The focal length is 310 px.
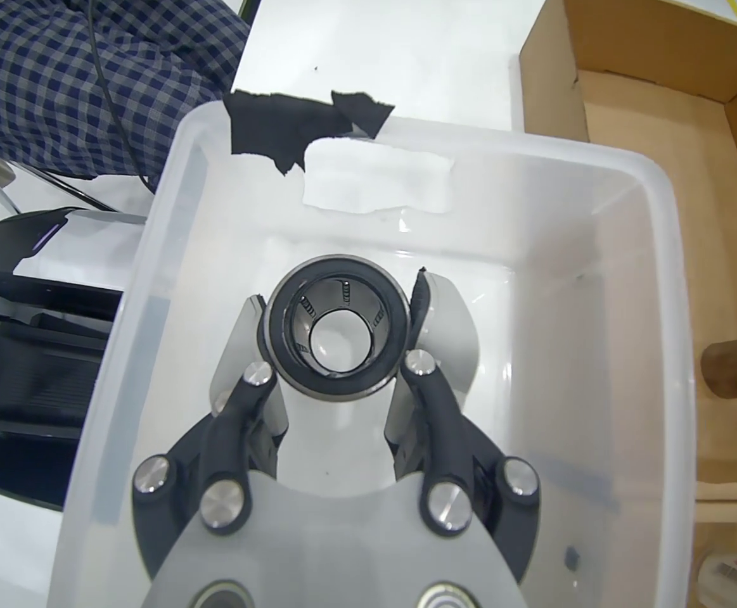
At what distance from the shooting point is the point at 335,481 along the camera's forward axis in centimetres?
17.6

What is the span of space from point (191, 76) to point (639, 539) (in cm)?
50.0

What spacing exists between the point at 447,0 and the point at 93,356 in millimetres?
677

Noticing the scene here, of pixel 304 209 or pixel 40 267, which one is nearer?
pixel 304 209

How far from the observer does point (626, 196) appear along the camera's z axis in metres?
0.12

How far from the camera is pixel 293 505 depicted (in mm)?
57

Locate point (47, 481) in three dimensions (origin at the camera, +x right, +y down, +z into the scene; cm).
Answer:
(-47.5, 26.5, 38.9)

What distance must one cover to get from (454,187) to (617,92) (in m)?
0.24

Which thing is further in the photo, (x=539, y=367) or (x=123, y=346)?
(x=539, y=367)

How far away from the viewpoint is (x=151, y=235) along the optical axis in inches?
3.95

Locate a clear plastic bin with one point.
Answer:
(595,163)

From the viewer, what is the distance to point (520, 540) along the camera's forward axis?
2.40 inches

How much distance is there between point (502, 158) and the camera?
12.1 cm

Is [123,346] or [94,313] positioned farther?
[94,313]

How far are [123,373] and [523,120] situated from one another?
0.984 ft

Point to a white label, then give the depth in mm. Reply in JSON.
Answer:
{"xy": [376, 178], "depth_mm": 166}

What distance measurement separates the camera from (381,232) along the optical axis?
19.2 cm

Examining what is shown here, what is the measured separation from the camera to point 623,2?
19.5cm

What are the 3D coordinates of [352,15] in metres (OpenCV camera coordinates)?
(-0.014, -0.266, 0.260)

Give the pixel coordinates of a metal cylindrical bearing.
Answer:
(336,377)
